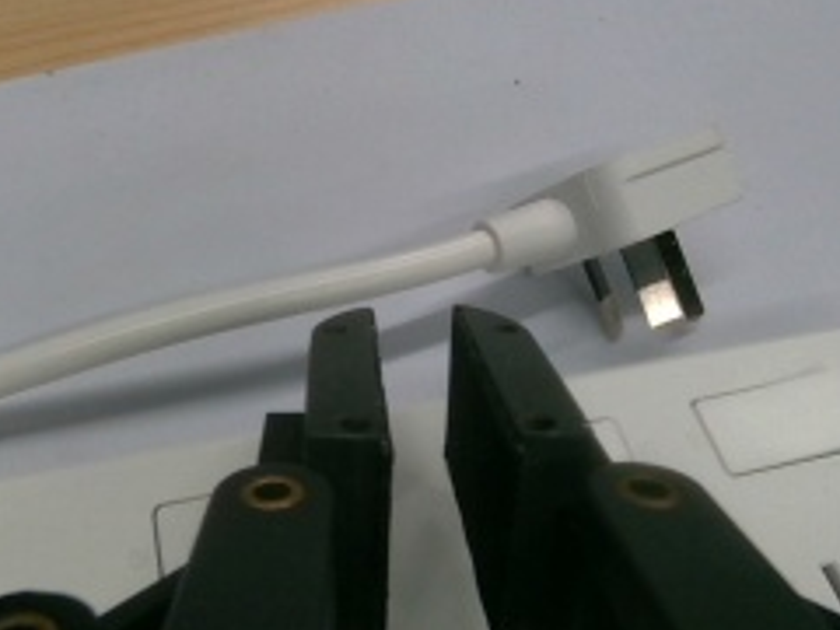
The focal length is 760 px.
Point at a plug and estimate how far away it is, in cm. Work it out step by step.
Location: (628, 197)
Endpoints: (596, 165), (651, 327)
Size in pixels = sqrt((651 - 596)^2 + (327 - 165)^2) = 171 px
Actual size: about 3.4 cm
Depth = focal length * actual size / size in pixels = 760 * 3.4 / 171 = 15.1 cm
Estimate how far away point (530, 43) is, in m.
0.215
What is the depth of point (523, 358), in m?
0.090
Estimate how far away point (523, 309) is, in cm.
16.5
